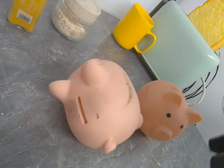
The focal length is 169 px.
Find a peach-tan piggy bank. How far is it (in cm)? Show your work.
Position in the image: (161, 112)
Edge pixels: (140, 129), (183, 94)
Span in the image = sqrt((183 - 140)**2 + (129 - 94)**2) = 55 px
Actual span ~ 9.9 cm
Distance = focal length * actual span / span in the image = 169 * 9.9 / 55 = 30.4 cm
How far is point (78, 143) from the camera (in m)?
0.252
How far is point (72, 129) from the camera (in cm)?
21.3
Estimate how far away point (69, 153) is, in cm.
23.4
